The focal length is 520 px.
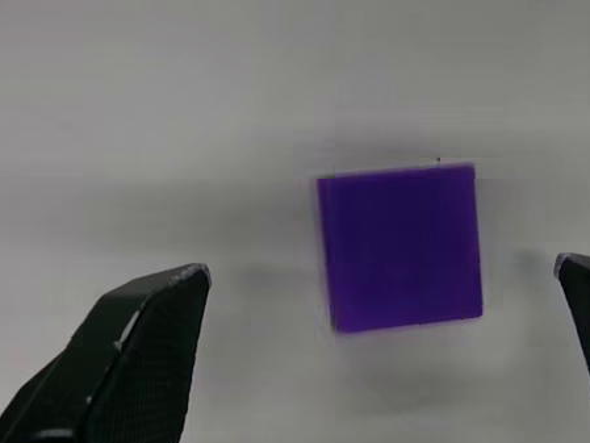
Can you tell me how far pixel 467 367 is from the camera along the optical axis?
11.1cm

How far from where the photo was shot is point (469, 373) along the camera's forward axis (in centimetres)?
11.1

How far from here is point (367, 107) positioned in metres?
0.115

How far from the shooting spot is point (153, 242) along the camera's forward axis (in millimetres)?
115

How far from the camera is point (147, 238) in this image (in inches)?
4.53

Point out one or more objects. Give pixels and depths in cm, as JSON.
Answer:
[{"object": "purple plastic cube", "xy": [400, 246], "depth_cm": 10.5}]

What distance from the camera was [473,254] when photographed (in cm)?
10.6

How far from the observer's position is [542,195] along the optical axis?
0.112 m

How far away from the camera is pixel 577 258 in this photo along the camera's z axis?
9.7 centimetres

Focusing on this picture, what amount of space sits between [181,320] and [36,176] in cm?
5.3

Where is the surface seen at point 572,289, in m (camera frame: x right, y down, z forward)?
(0.054, 0.013, 0.096)

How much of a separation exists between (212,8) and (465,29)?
0.057 meters

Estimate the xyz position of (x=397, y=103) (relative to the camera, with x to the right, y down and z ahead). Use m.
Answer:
(0.023, -0.026, 0.114)

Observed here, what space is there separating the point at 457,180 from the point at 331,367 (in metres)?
0.049

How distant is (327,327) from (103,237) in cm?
5.3
